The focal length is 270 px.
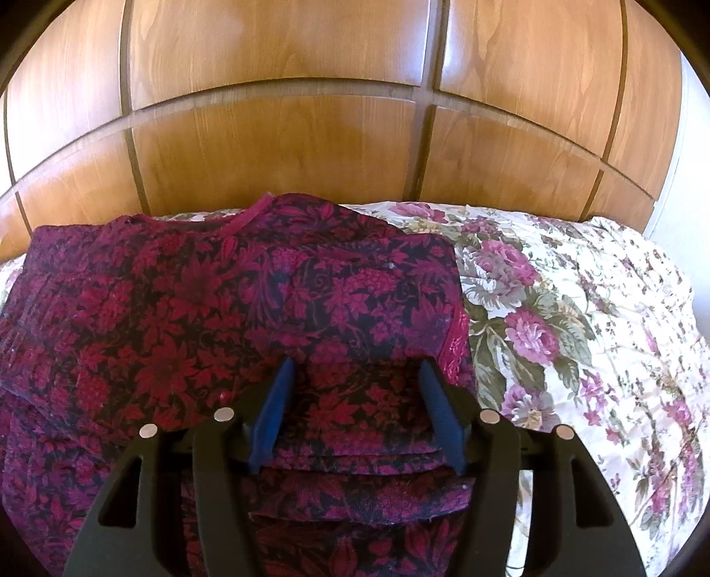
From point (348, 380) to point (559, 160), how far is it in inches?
18.71

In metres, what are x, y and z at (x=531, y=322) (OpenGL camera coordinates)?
(0.146, -0.019, -0.193)

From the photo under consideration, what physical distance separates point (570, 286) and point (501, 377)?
0.170m

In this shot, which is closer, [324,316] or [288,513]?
[288,513]

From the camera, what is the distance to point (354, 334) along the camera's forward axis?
0.113 m

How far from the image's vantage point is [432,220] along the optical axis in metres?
0.280

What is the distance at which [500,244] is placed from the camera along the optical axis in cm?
25.7

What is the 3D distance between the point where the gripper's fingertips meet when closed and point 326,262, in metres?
0.055

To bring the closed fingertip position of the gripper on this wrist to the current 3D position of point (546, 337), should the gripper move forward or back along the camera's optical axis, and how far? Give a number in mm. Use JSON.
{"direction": "forward", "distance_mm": 52}

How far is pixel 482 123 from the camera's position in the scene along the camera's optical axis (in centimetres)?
28.1

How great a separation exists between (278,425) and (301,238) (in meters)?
0.136

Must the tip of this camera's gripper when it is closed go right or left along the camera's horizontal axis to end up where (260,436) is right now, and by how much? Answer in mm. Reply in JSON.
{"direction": "left", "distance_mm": 28}

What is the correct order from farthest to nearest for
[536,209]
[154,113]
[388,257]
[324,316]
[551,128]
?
[536,209] → [551,128] → [154,113] → [388,257] → [324,316]

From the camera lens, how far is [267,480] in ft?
0.261

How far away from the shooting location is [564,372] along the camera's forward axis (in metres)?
0.159

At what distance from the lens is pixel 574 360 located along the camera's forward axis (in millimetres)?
169

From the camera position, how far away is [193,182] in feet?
0.970

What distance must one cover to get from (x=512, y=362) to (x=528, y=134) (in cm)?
34.3

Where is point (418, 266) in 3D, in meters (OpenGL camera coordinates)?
(0.032, 0.016, -0.134)

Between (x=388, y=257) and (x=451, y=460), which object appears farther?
(x=388, y=257)

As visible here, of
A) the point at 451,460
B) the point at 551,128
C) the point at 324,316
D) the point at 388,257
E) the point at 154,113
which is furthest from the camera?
the point at 551,128

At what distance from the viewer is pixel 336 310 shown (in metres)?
0.116

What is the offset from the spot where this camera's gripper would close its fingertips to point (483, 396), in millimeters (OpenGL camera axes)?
(77, -23, -17)

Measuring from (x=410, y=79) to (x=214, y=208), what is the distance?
0.996 feet

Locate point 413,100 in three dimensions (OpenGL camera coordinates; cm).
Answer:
(7.0, 23.8, -26.1)

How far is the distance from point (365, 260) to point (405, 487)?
0.103 m

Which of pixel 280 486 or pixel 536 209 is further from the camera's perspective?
pixel 536 209
